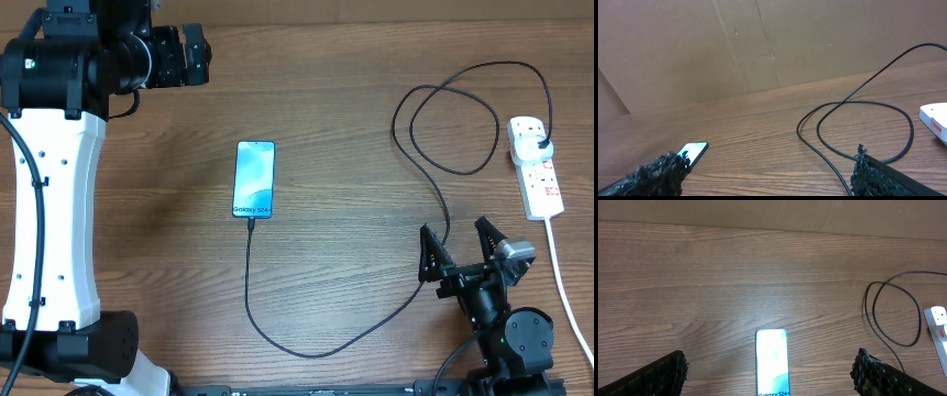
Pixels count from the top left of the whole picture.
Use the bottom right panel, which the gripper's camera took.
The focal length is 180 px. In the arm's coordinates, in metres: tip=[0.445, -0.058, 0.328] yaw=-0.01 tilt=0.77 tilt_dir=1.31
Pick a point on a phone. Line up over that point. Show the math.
Phone: pixel (772, 355)
Spot straight below the gripper: (737, 352)
Gap right in the picture ≈ 0.080 m
Gap up in the picture ≈ -0.005 m
Picture right, in the arm's axes = (cos(yaw), sin(yaw)) = (cos(-0.01), sin(-0.01)) = (1.000, -0.010)
Picture up, in the arm's axes = (-sin(yaw), cos(yaw)) = (0.010, 1.000)
Move = gap right × picture right + gap up × picture up = 0.080 × (1.000, -0.010) + (-0.005) × (0.010, 1.000) = (0.080, -0.006) m
Target = tip + move = (0.445, -0.058) + (0.080, -0.006) = (0.525, -0.064) m
Distance to move = √(0.080² + (-0.006)²) = 0.080 m
Lined up before moving (within 0.02 m)? 0.080 ≥ 0.02, so no
